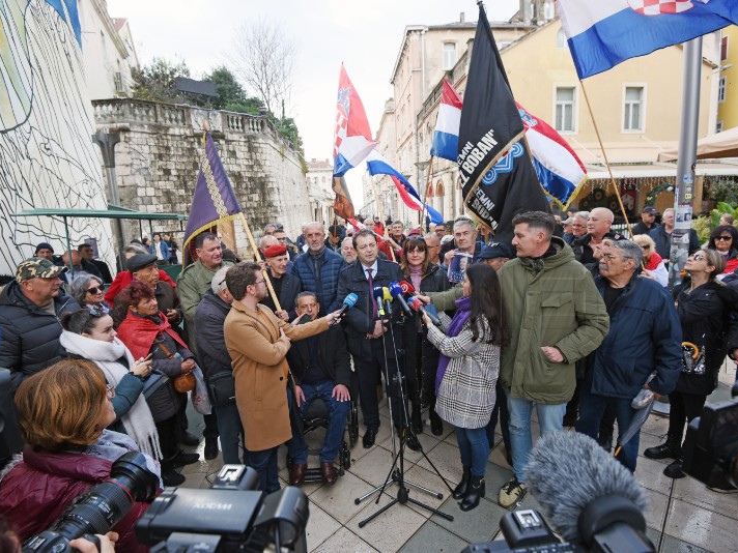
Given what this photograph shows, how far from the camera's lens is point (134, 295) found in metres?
3.13

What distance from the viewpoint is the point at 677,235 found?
443 cm

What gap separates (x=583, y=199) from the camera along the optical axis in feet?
59.4

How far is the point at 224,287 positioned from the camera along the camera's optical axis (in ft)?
10.1

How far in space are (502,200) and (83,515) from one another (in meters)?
3.70

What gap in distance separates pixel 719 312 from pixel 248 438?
12.7 feet

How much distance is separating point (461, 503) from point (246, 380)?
189cm

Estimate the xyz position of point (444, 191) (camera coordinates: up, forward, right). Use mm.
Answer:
(5243, 23552, 4574)

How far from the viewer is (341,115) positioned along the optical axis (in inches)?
246

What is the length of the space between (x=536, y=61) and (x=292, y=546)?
2011cm

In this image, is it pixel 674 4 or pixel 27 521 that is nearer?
pixel 27 521

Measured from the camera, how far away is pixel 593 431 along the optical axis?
3.21m

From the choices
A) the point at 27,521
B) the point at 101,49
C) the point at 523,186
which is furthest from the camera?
the point at 101,49

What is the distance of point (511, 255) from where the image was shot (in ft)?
12.0

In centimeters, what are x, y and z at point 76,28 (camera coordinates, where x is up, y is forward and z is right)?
(621, 945, -733)

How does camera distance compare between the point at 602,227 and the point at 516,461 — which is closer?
the point at 516,461

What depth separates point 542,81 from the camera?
16.9 metres

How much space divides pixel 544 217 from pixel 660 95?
20.0 metres

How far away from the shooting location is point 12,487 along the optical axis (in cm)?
141

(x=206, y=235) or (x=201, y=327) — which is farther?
(x=206, y=235)

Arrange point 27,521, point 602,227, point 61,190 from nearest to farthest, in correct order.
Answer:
point 27,521
point 602,227
point 61,190

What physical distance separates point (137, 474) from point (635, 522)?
1.63 metres

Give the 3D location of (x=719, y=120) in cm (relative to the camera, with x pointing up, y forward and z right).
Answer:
(995, 2482, 2234)
